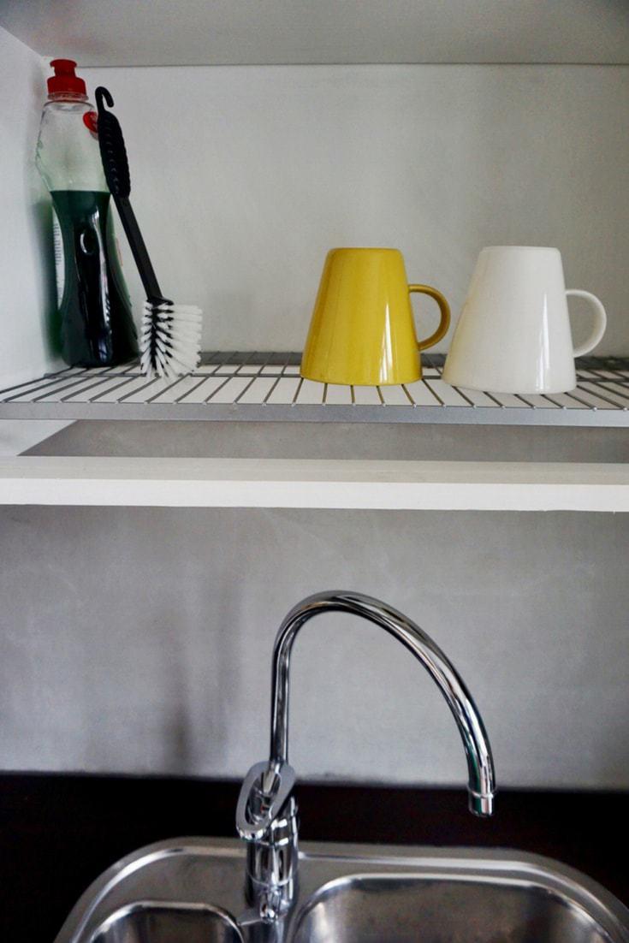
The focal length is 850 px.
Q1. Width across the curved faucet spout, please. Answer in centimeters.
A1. 19.2 cm.

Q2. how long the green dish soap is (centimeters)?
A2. 25.0 cm.

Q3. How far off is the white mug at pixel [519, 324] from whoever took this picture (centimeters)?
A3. 59.6 cm.

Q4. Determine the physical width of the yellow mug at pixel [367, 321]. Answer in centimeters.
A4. 10.0 cm.

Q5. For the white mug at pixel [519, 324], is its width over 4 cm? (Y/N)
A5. Y.

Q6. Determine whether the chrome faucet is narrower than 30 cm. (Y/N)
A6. Y.

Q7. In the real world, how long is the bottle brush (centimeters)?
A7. 22.9 cm.

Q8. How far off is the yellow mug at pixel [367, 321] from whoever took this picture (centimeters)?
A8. 61.2 cm.

